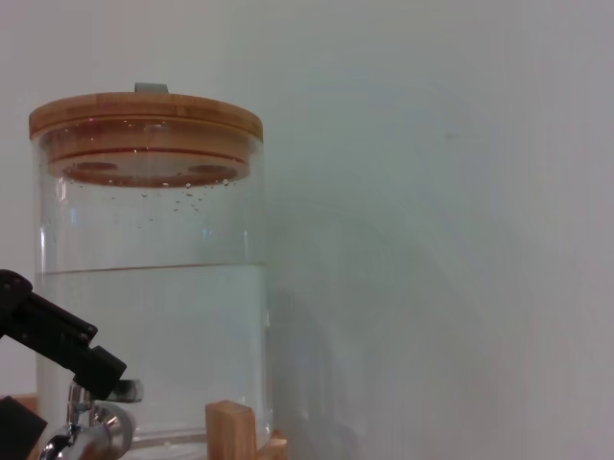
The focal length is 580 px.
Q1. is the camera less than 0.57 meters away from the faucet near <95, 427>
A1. Yes.

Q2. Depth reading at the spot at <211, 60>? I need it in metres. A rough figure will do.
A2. Maybe 0.55 meters.

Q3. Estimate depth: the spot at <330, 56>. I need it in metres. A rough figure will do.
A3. Estimated at 0.48 meters.

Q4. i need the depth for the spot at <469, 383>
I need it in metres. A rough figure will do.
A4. Around 0.41 meters.

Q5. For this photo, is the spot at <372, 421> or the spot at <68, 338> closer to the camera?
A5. It's the spot at <68, 338>.

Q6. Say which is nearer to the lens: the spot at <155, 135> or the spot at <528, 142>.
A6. That would be the spot at <155, 135>.

